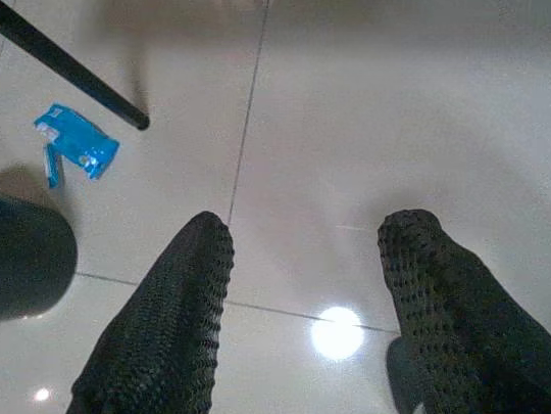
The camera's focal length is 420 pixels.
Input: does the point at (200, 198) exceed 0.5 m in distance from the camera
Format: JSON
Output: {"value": true}
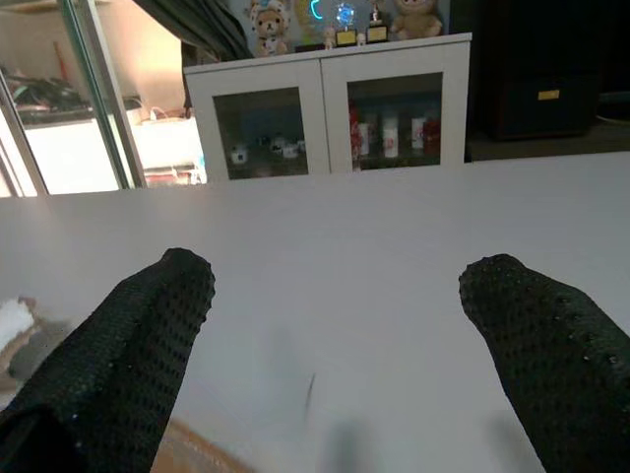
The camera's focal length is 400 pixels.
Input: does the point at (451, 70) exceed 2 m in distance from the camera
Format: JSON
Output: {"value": false}
